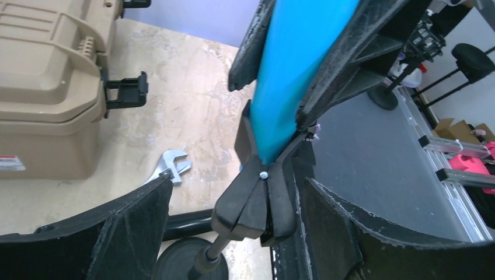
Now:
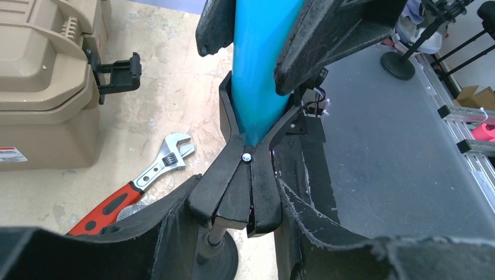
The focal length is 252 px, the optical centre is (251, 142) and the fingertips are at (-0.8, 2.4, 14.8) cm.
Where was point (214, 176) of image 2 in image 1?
[237, 189]
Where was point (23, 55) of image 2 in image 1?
[45, 70]
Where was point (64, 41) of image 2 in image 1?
[82, 58]
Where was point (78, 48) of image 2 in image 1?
[94, 66]
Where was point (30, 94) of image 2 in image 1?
[46, 107]
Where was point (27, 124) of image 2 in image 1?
[36, 134]
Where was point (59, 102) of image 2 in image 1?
[72, 115]
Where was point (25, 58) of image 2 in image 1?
[47, 73]
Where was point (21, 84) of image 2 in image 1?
[40, 97]
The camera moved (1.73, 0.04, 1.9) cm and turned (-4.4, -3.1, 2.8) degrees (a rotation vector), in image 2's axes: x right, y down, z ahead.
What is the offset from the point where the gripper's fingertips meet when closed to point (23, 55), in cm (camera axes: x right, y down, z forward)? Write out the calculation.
In image 1: (45, 70)
Lens distortion: small
Without the rotation = (45, 70) rotated by (4.4, 3.1, -2.8) degrees = (59, 62)
Disparity in x = 59 - 23 = 36 px
Pixels from centre = 59 - 251 = -192 px
Depth = (focal length * move right - pixels from centre * move ahead) / disparity = (252 * 1.73 - (-192) * 1.9) / 36 = (435.96 - (-364.8)) / 36 = 800.76 / 36 = 22.2 cm
Right of the camera ≈ -20.4 cm
Down from the camera ≈ -7.7 cm
From the fingertips = (right, down, depth) - fingertips = (-20.4, -7.7, 22.2) - (-0.8, 2.4, 14.8) = (-19.6, -10.1, 7.4) cm
Would the fingertips close on that exact spot? no
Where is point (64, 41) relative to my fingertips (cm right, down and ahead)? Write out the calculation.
In image 1: (82, 58)
Lens distortion: small
Without the rotation = (82, 58) rotated by (4.4, 3.1, -2.8) degrees = (93, 47)
Disparity in x = 93 - 64 = 29 px
Pixels from centre = 93 - 251 = -158 px
Depth = (focal length * move right - pixels from centre * move ahead) / disparity = (252 * 1.73 - (-158) * 1.9) / 29 = (435.96 - (-300.2)) / 29 = 736.16 / 29 = 25.4 cm
Right of the camera ≈ -19.2 cm
Down from the camera ≈ -10.4 cm
From the fingertips = (right, down, depth) - fingertips = (-19.2, -10.4, 25.4) - (-0.8, 2.4, 14.8) = (-18.4, -12.8, 10.6) cm
Would the fingertips close on that exact spot? no
